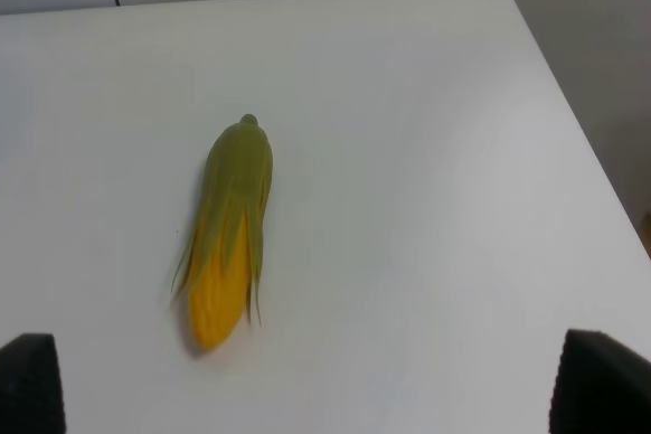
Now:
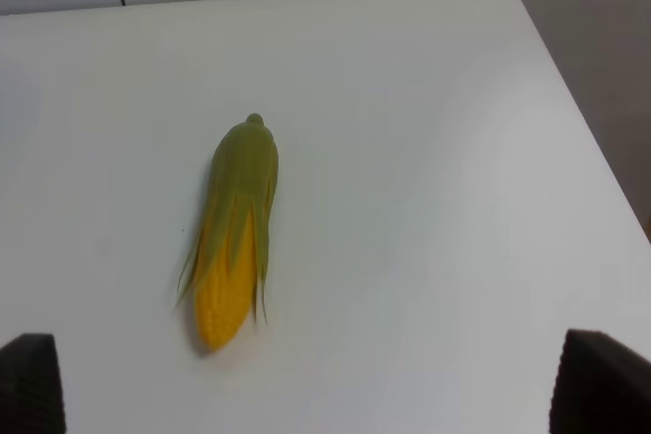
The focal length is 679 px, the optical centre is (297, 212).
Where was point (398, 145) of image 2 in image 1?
[392, 146]
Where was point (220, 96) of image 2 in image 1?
[215, 97]
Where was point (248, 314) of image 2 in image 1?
[242, 315]
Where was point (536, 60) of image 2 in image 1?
[529, 62]
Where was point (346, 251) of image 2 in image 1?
[340, 251]
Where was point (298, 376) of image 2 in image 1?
[291, 376]
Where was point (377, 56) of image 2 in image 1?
[371, 57]
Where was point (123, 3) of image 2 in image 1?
[118, 4]
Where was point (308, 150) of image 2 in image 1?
[302, 151]
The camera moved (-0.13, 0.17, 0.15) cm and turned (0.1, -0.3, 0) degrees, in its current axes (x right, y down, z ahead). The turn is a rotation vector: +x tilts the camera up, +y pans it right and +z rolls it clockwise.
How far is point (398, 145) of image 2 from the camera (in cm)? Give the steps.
In image 1: (392, 146)
Lens distortion: small
With the camera's turn undone = (392, 146) rotated by (-0.1, 0.3, 0) degrees = (396, 147)
Disparity in x = 396 − 398 = -2 px, too small to triangulate
Depth by eye ≈ 55.4 cm
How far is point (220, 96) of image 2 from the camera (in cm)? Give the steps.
In image 1: (215, 97)
Lens distortion: small
With the camera's turn undone = (215, 97) rotated by (-0.1, 0.3, 0) degrees = (219, 98)
Disparity in y = 98 − 96 = 2 px, too small to triangulate
Depth by eye ≈ 59.6 cm
